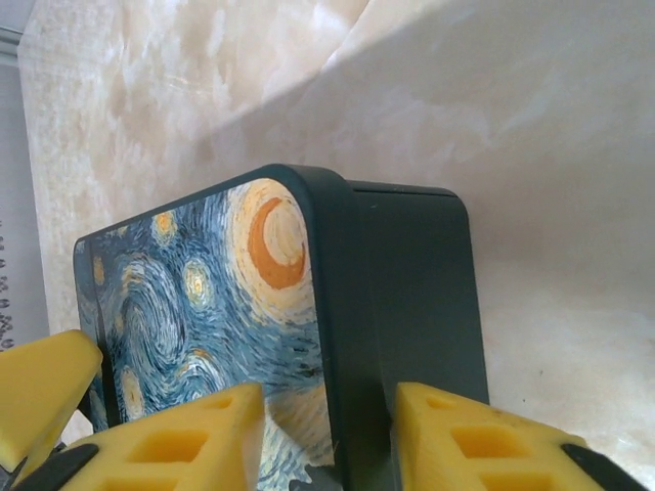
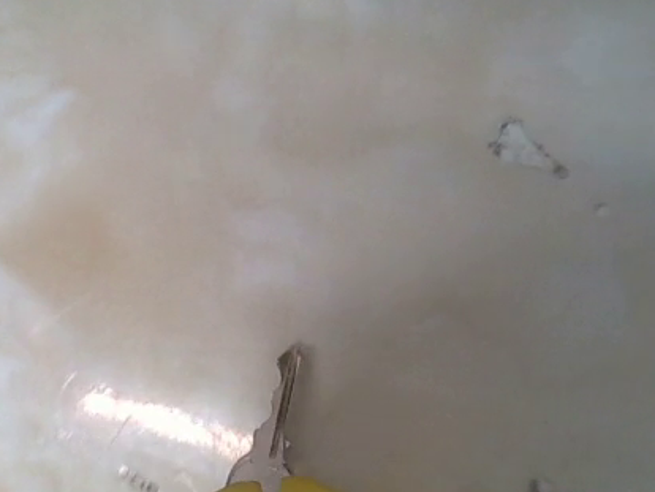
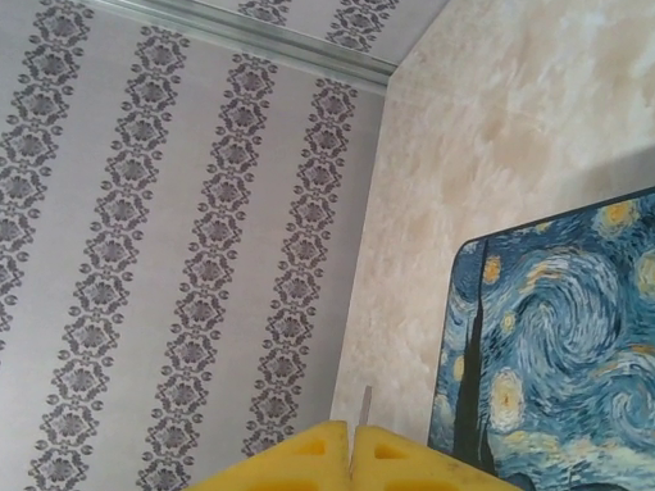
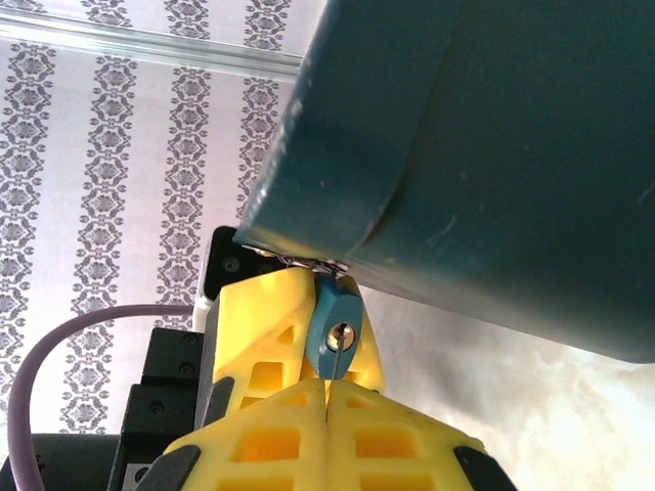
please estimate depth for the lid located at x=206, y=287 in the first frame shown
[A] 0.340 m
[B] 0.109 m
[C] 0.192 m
B
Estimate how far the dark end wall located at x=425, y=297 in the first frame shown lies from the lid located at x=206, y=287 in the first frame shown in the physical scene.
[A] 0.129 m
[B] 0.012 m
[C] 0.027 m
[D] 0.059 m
D
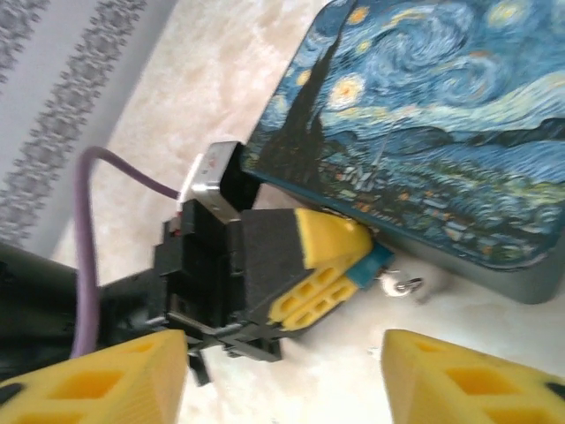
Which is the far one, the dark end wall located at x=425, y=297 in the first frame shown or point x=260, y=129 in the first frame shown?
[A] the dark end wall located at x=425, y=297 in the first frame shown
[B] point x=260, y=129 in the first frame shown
B
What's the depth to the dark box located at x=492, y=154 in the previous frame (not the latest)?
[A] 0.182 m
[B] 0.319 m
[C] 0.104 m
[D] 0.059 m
D
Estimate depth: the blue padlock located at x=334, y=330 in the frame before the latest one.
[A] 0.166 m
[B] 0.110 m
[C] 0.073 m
B
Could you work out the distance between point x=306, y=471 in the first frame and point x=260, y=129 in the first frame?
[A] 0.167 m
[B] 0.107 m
A
